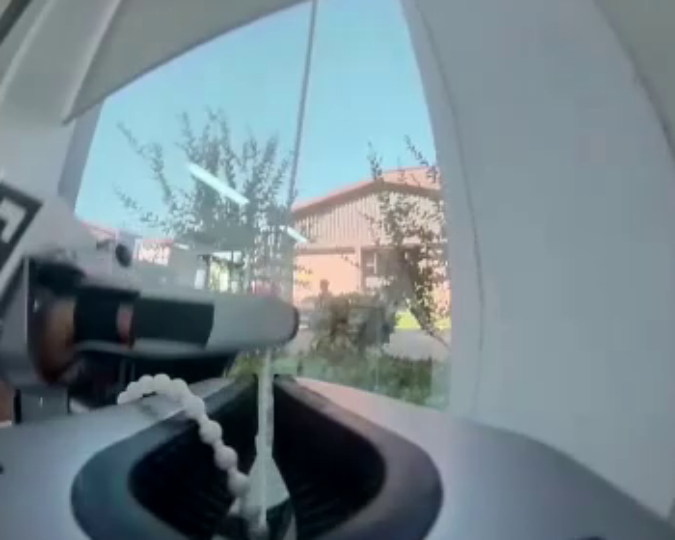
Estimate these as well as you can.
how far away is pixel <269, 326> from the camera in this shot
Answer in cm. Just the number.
13.1
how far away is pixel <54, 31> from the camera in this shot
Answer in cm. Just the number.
35.8
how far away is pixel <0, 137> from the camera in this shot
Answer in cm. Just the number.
31.1
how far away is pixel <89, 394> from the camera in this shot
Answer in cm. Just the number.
11.7
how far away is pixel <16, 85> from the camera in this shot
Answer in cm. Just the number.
31.4
